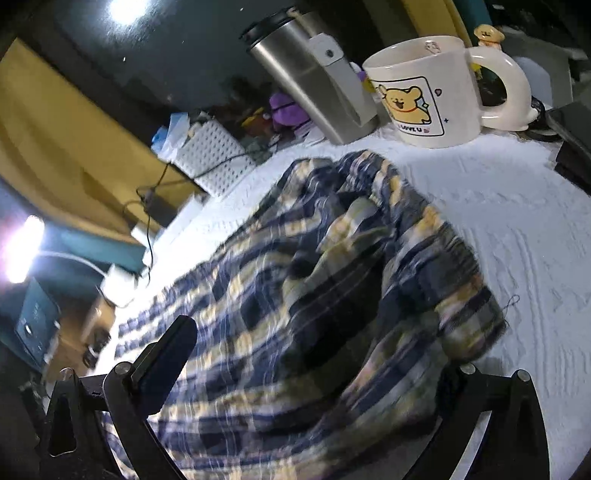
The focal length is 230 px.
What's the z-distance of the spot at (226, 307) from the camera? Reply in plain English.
The camera is 16.6 centimetres from the spot at (226, 307).
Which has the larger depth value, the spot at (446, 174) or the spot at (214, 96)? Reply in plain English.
Farther: the spot at (214, 96)
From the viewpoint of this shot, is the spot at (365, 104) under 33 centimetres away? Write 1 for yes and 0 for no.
1
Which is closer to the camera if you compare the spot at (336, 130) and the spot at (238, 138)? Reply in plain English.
The spot at (336, 130) is closer to the camera.
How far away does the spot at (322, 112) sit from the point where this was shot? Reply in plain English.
The depth is 22.7 centimetres.
